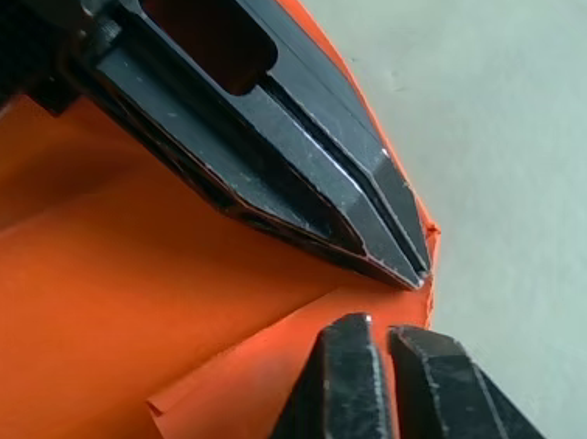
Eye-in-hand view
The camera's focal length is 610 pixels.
1. How far does point [407, 200] lie from the point of view of this shot?
Roughly 11.9 centimetres.
2. How much is the distance from point [502, 329] to point [331, 76]?
Roughly 6.1 centimetres.
3. Say the depth of point [151, 51].
Roughly 10.4 centimetres.
